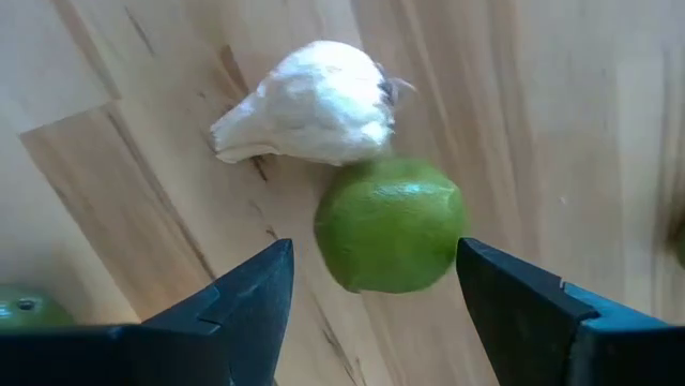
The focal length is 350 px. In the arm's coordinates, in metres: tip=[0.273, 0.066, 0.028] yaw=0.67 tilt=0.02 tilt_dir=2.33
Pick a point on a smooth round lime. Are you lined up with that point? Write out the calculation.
Smooth round lime: at (391, 225)
Where the gripper would land: (382, 253)
Gap right in the image ≈ 0.003 m
Gap up in the image ≈ 0.010 m
Image right, in the arm's axes = (cos(yaw), sin(yaw)) = (cos(0.67), sin(0.67)) = (0.784, 0.621)
Image up, in the arm's axes = (-sin(yaw), cos(yaw)) = (-0.621, 0.784)
Move = gap right × image right + gap up × image up = 0.003 × (0.784, 0.621) + 0.010 × (-0.621, 0.784) = (-0.004, 0.010) m
Target = tip + move = (0.273, 0.066) + (-0.004, 0.010) = (0.269, 0.076) m
Distance to move = √((-0.004)² + 0.010²) = 0.011 m
Lined up (within 0.02 m)? 0.011 < 0.02, so yes
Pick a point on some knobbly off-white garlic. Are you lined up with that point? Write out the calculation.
Knobbly off-white garlic: at (305, 103)
Where the gripper would land: (382, 253)
Gap right in the image ≈ -0.022 m
Gap up in the image ≈ 0.045 m
Image right, in the arm's axes = (cos(yaw), sin(yaw)) = (cos(0.67), sin(0.67)) = (0.784, 0.621)
Image up, in the arm's axes = (-sin(yaw), cos(yaw)) = (-0.621, 0.784)
Move = gap right × image right + gap up × image up = -0.022 × (0.784, 0.621) + 0.045 × (-0.621, 0.784) = (-0.045, 0.022) m
Target = tip + move = (0.273, 0.066) + (-0.045, 0.022) = (0.228, 0.088) m
Distance to move = √((-0.045)² + 0.022²) = 0.050 m
Lined up (within 0.02 m)? 0.050 ≥ 0.02, so no
